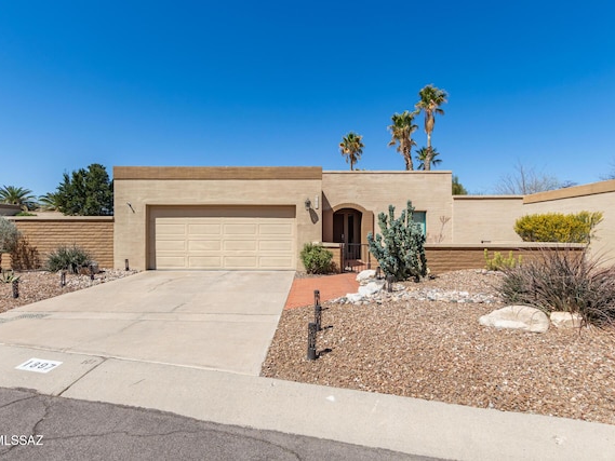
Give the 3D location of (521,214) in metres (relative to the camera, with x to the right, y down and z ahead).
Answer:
(10.22, -0.78, 15.56)

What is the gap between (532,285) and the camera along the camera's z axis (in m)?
5.46

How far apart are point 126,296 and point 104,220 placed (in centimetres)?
573

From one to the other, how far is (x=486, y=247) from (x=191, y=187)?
1037 cm

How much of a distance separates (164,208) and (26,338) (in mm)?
8005

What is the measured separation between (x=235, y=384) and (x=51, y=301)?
639cm

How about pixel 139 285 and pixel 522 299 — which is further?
pixel 139 285

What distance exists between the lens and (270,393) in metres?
3.40

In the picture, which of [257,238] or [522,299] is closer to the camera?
[522,299]

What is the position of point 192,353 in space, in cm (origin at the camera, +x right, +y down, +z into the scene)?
(-162, 174, 441)

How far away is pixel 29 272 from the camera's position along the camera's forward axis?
10866 mm

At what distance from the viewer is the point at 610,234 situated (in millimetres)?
11489

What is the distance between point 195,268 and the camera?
483 inches

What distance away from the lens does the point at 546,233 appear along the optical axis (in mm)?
11912

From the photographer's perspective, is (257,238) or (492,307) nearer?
(492,307)

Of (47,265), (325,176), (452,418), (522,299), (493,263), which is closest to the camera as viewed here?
(452,418)

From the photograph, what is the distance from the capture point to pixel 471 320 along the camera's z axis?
510 cm

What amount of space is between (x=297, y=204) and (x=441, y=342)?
28.0 ft

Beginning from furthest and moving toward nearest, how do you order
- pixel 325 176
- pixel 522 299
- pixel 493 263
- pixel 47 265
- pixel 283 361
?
pixel 325 176, pixel 47 265, pixel 493 263, pixel 522 299, pixel 283 361

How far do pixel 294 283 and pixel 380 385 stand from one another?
21.0 ft

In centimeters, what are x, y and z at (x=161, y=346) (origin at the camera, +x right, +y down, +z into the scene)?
(-220, 174, 468)

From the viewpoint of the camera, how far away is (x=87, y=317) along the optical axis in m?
6.02

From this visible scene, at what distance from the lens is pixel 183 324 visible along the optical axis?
5723mm
